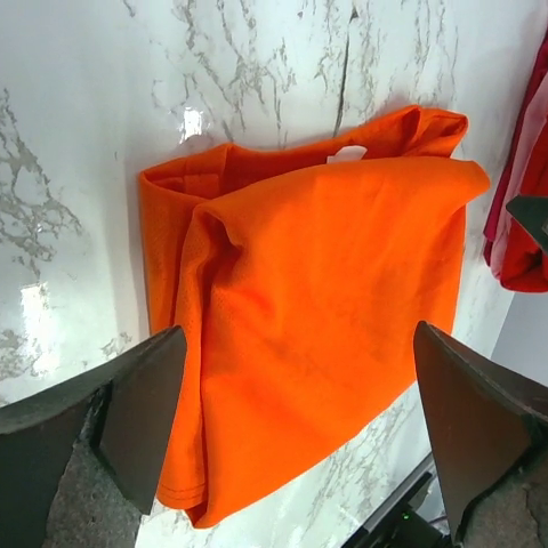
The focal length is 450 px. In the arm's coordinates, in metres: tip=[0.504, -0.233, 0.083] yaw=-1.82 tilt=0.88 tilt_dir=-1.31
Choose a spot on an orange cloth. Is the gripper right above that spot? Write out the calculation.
Orange cloth: at (299, 267)
Going straight down, the gripper lands at: (229, 293)
Offset right in the image ≈ 0.042 m
Offset up in the image ≈ -0.006 m (measured parallel to the ground, though from here the point appears above the landing spot)
Image right, in the arm's axes = (cos(yaw), sin(yaw)) = (cos(-1.82), sin(-1.82)) = (-0.247, -0.969)
Image up, in the arm's axes = (-sin(yaw), cos(yaw)) = (0.969, -0.247)
Move = offset right * image right + offset up * image up = 0.042 * (-0.247, -0.969) + (-0.006) * (0.969, -0.247) = (-0.016, -0.039) m
Goal = tip + move = (0.504, -0.233) + (-0.016, -0.039) = (0.488, -0.272) m
Distance to move = sqrt((-0.016)^2 + (-0.039)^2) = 0.042 m
Lined up (within 0.02 m)? 0.042 >= 0.02, so no
